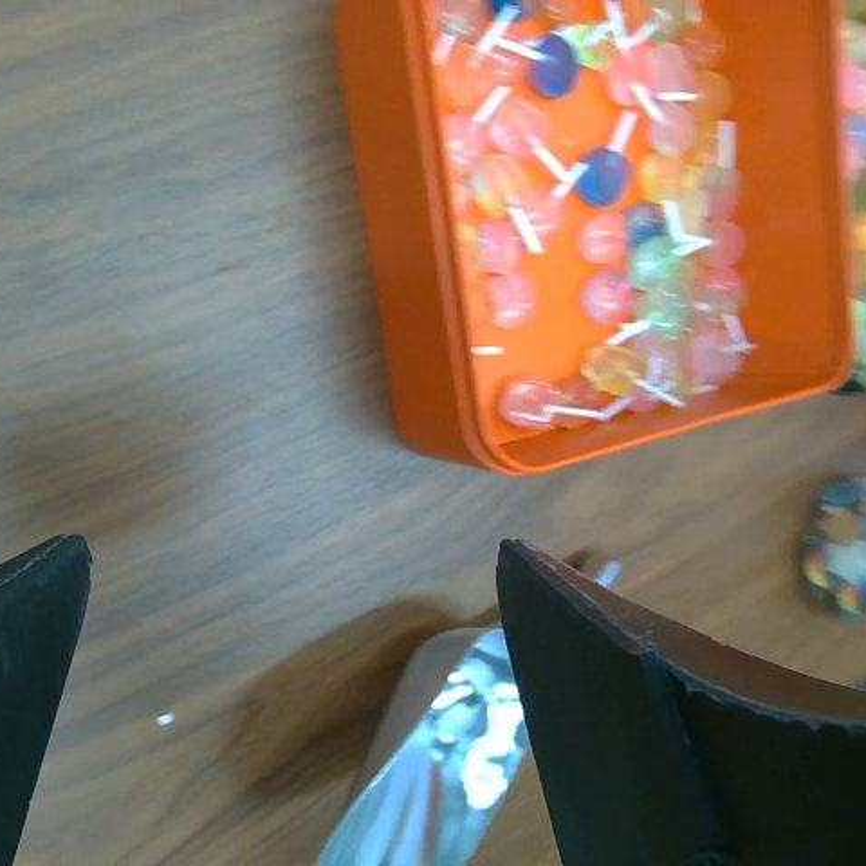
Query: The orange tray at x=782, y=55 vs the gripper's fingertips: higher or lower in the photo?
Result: In the photo, the orange tray at x=782, y=55 appears higher than the gripper's fingertips.
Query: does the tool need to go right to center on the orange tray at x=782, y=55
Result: Yes
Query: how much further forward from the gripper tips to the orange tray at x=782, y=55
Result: Depth-wise, along the approach, the orange tray at x=782, y=55 lies in front of the fingers by 22.6 centimeters.
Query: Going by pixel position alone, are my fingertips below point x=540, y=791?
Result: No.
